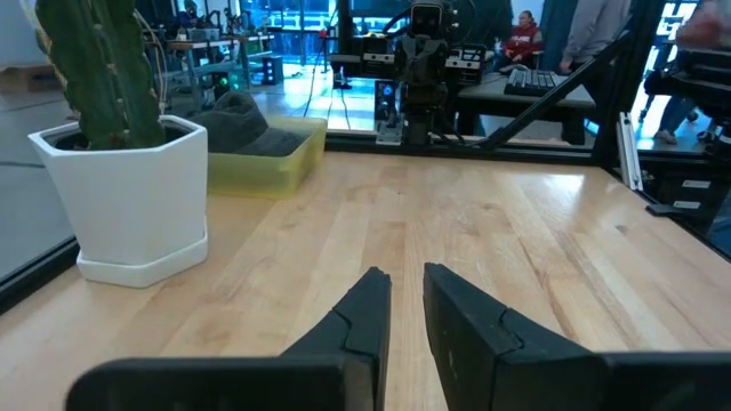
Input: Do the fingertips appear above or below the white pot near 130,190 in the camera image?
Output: Below
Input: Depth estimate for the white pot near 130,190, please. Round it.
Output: About 12 inches
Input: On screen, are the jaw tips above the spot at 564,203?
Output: No
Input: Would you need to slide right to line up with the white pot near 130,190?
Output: No
